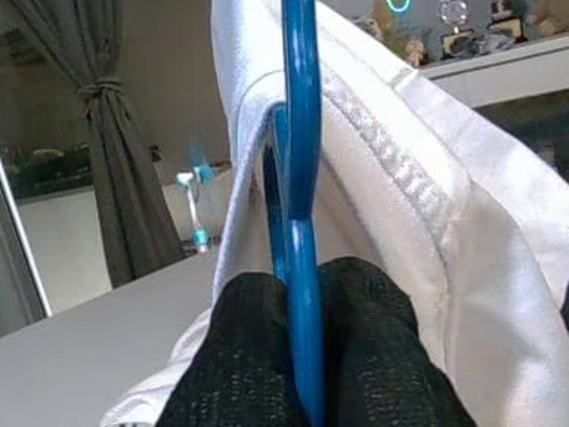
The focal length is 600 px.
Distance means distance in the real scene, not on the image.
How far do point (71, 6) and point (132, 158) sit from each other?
392 mm

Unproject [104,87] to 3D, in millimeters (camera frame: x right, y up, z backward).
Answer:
(-452, 313, -1466)

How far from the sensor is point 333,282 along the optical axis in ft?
0.29

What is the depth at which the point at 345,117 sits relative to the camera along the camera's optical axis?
0.14m

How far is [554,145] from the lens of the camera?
3.425 ft

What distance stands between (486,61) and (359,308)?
39.31 inches

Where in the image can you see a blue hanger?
(297,59)

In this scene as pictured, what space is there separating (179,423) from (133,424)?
0.669 ft

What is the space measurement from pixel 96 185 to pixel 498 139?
1433 mm

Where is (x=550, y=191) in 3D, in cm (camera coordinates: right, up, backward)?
(10.2, 0.8, -23.6)

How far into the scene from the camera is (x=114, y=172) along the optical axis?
149.7 cm

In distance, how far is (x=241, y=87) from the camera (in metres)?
0.13

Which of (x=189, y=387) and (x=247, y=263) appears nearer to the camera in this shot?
(x=189, y=387)

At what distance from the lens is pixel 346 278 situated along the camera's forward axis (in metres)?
0.09

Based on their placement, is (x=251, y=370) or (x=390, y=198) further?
(x=390, y=198)

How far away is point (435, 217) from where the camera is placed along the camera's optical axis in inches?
5.61

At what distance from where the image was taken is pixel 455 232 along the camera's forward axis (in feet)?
0.48
